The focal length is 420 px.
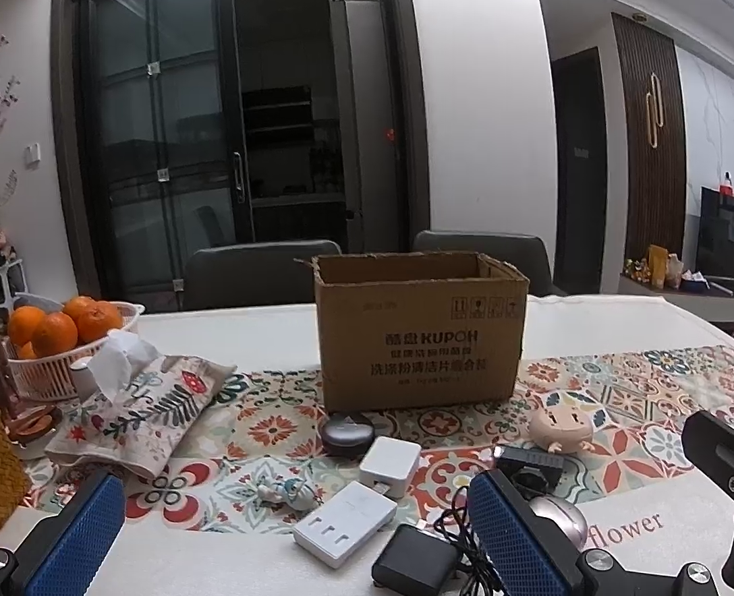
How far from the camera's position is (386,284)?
40.7cm

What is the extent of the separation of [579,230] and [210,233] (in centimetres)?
298.6

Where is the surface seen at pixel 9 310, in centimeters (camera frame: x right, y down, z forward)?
(-156.7, -0.5, 133.7)

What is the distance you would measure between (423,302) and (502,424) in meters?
0.16

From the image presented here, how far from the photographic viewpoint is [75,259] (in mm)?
1513

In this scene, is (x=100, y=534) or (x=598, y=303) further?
(x=598, y=303)

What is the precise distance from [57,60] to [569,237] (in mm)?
3843

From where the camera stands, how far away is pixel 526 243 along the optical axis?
1035 mm

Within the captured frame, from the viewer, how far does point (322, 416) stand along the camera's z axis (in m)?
0.45

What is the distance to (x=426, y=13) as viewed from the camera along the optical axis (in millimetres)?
1382

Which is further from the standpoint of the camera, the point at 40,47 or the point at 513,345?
the point at 40,47

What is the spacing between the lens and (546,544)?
71 mm

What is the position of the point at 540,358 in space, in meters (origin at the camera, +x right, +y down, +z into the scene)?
(0.266, 0.083, 0.590)

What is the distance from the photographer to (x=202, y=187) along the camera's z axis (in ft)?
5.29

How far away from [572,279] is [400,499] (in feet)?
11.77

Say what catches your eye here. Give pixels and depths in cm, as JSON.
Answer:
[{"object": "white cube charger", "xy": [390, 464], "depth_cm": 33.9}, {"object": "dark round case", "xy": [347, 435], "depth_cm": 37.8}, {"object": "floral tissue pouch", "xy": [139, 413], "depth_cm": 34.4}, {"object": "white flat adapter", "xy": [345, 522], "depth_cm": 28.0}, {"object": "open cardboard box", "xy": [419, 336], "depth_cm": 42.8}]

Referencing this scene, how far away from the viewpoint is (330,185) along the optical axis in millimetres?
2565

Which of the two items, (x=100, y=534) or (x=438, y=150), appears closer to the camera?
(x=100, y=534)
